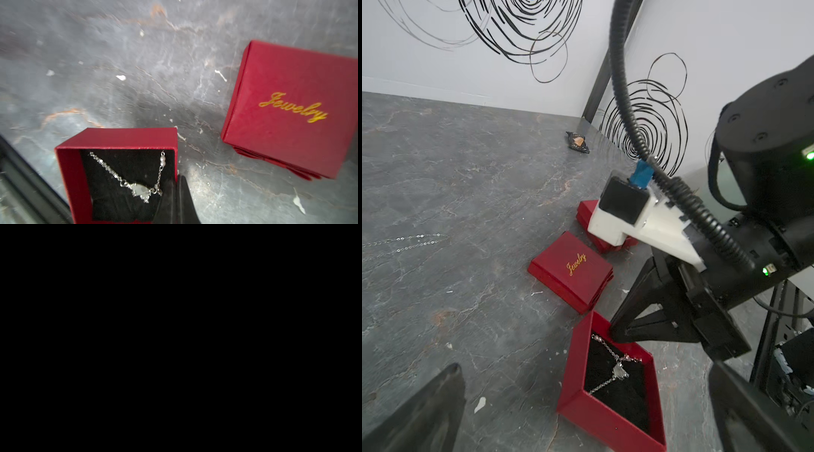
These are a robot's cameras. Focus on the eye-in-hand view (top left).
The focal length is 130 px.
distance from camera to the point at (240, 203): 12.8 centimeters
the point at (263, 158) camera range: 10.7 centimeters
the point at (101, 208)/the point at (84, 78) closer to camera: The point at (101, 208)
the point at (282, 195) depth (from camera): 11.9 centimeters
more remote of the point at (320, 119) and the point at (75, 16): The point at (75, 16)
